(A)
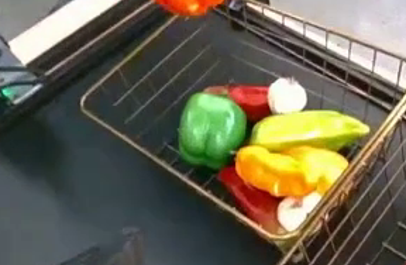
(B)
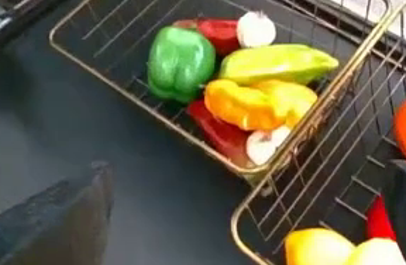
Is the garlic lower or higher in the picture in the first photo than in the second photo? lower
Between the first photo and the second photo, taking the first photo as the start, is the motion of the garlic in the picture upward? yes
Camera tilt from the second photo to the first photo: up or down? up
